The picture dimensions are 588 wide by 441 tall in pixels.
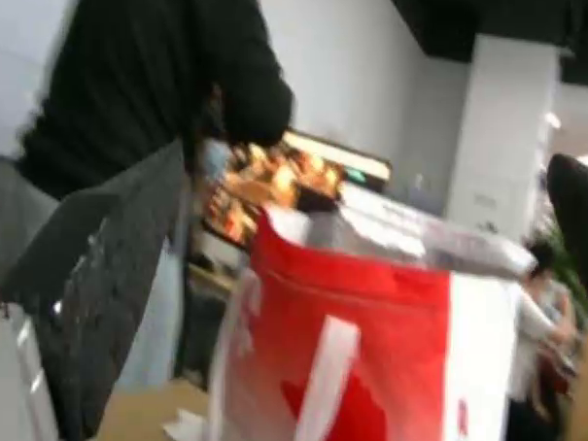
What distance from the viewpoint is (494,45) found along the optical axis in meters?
5.25

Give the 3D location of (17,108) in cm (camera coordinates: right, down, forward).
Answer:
(-139.9, -43.1, 246.7)

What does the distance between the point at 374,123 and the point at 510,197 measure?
1635 millimetres

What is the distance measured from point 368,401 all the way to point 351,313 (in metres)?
0.06

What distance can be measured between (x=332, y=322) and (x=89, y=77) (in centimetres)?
78.4

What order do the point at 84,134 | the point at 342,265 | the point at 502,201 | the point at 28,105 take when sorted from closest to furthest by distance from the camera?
the point at 342,265 < the point at 84,134 < the point at 28,105 < the point at 502,201

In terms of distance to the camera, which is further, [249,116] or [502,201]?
[502,201]

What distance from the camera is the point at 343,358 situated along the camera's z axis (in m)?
0.37

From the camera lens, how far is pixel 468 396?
1.367 ft

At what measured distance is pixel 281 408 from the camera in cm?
40.9

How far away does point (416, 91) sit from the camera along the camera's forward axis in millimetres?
5939

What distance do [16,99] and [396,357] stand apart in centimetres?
260.1

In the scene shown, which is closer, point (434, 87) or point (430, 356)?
point (430, 356)

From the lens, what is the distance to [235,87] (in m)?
1.04

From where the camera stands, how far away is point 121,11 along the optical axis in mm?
967

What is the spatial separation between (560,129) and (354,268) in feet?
18.53

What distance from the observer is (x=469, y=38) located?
223.12 inches

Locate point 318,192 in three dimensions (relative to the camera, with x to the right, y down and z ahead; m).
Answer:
(0.090, -0.075, 1.662)

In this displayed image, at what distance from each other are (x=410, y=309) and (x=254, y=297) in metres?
0.14

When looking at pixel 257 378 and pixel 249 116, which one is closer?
pixel 257 378

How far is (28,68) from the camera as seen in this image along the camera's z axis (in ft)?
8.12

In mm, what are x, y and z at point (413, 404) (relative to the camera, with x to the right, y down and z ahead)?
(98, 112, 387)

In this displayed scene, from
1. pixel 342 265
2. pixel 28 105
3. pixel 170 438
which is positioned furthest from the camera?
pixel 28 105
